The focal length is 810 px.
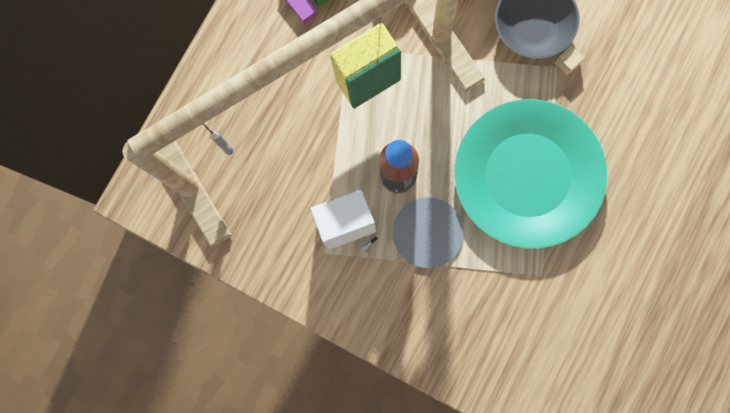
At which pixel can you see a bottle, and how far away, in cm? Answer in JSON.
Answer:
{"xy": [399, 166], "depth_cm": 90.2}

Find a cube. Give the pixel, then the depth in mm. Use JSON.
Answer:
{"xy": [569, 60], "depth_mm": 1027}

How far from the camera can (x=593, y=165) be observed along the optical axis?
3.322 ft

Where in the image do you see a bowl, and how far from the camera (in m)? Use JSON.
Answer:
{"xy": [537, 26], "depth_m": 1.055}

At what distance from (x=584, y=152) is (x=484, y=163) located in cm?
12.6

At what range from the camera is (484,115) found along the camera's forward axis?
1022mm

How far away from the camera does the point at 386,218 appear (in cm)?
102.7

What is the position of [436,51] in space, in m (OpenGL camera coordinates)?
(0.094, 0.203, -1.060)

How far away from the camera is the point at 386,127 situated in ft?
3.429

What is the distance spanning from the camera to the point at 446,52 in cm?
104.5

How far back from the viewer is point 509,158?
1029mm

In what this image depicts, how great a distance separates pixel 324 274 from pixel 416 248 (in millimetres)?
121

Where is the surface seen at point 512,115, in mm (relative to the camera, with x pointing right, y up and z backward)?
(187, 115, -1027)

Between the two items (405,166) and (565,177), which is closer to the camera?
(405,166)

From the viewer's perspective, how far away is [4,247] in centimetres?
178.4

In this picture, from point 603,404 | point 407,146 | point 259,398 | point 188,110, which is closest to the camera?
point 188,110

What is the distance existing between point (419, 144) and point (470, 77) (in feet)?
0.354

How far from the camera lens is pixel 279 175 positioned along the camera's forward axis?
104.2cm

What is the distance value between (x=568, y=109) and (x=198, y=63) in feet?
1.598

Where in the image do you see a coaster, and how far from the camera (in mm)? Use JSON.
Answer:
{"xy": [428, 232], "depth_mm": 1019}

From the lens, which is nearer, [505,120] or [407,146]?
[407,146]
